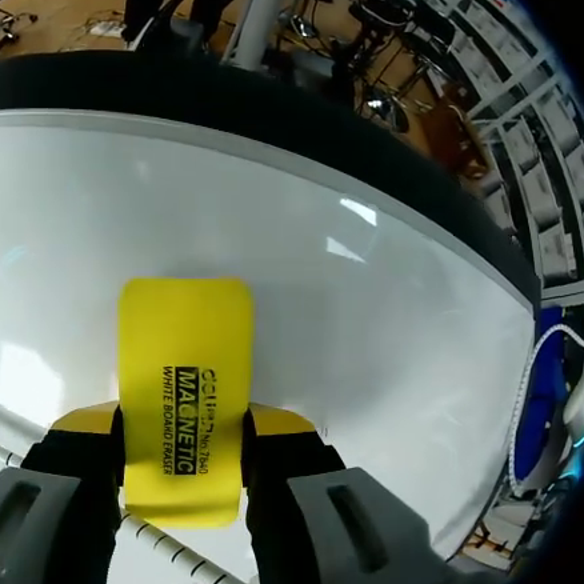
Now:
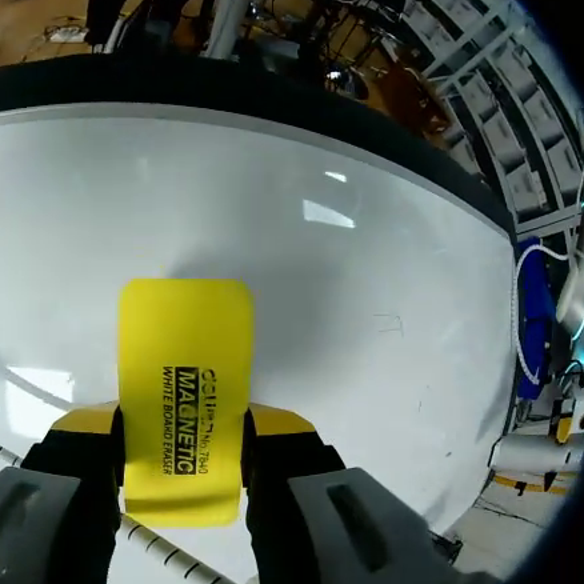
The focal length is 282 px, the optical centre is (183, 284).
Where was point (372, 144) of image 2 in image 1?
[354, 166]
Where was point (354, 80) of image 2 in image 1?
[395, 111]
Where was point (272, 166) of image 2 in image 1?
[161, 187]
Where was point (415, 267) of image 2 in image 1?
[380, 354]
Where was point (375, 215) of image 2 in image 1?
[325, 270]
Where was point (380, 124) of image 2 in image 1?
[377, 142]
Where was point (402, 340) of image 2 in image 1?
hidden
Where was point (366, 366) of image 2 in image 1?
hidden
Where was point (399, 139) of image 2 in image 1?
[403, 165]
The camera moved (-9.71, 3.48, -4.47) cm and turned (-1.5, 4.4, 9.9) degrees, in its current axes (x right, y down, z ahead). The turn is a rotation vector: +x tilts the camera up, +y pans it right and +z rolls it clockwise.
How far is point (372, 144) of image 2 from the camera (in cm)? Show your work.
Match in image 1: (354, 166)
Lens distortion: too large to triangulate
Estimated depth ≈ 20.5 cm
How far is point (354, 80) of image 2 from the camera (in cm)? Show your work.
Match in image 1: (395, 111)
Lens distortion: too large to triangulate
Estimated depth ≈ 119.7 cm
